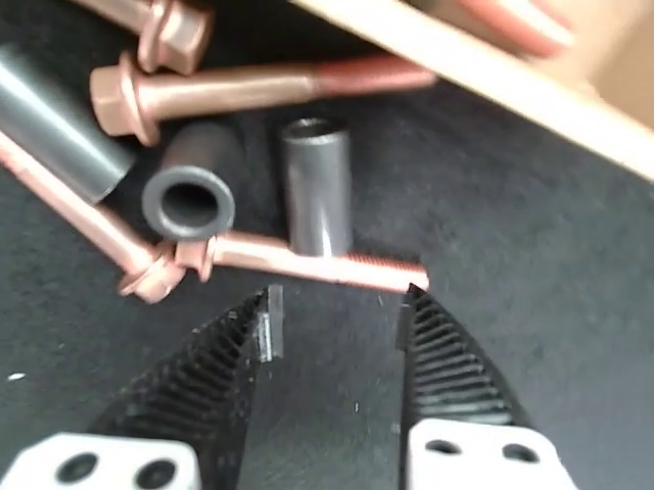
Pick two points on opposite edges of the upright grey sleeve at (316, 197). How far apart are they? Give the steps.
Real size ~ 4.2 cm
Endpoints: (314, 117), (318, 255)
Size in pixels = sqrt((318 - 314)**2 + (255 - 117)**2) = 138 px
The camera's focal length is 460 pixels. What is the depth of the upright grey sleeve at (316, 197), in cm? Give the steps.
Depth = focal length * real size / size in pixels = 460 * 4.2 / 138 = 14.0 cm
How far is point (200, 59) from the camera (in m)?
0.13
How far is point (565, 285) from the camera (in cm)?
14.9
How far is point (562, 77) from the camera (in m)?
0.13
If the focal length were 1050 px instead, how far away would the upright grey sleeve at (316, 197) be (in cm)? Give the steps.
Depth = focal length * real size / size in pixels = 1050 * 4.2 / 138 = 32.0 cm
